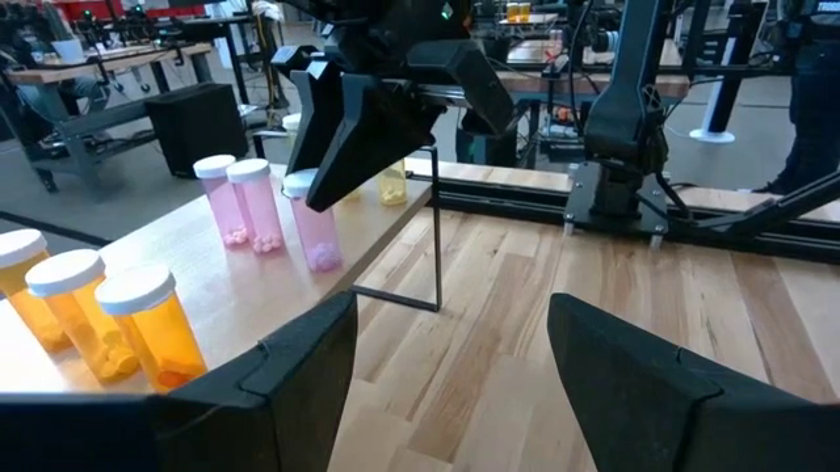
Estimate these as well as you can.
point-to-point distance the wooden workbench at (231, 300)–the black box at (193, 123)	2982mm.
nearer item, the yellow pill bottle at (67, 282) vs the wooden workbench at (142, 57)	The yellow pill bottle.
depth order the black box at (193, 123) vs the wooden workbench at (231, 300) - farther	The black box.
